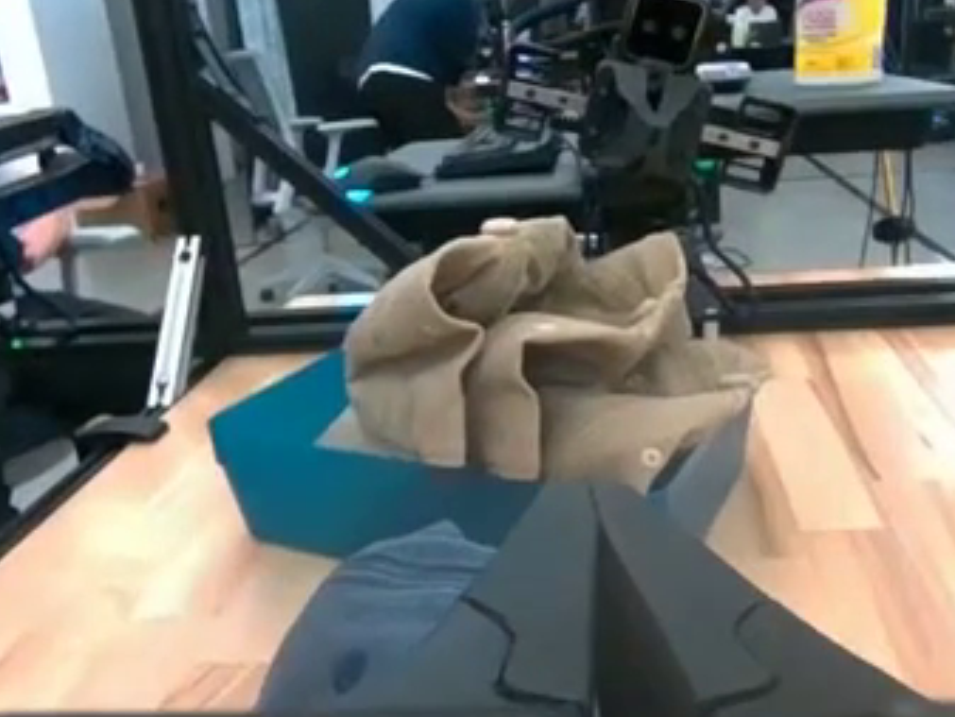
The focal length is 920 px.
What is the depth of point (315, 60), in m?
5.225
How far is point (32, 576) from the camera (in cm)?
48.7
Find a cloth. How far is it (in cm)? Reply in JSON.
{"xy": [531, 372], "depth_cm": 40.4}
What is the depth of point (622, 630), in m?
0.084
